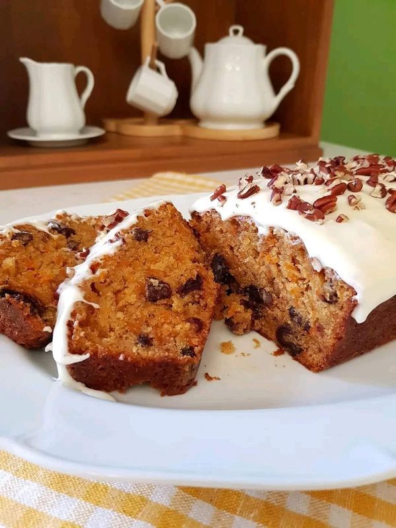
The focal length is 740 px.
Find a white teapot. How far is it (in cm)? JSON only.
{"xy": [236, 82], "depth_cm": 129.3}
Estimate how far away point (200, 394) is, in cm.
78.4
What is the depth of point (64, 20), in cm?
132.3
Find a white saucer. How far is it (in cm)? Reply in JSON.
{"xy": [55, 141], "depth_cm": 124.4}
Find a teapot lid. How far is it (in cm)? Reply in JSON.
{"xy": [235, 37], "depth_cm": 129.8}
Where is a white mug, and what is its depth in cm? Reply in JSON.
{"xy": [152, 90], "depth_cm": 130.2}
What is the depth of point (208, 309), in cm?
82.2
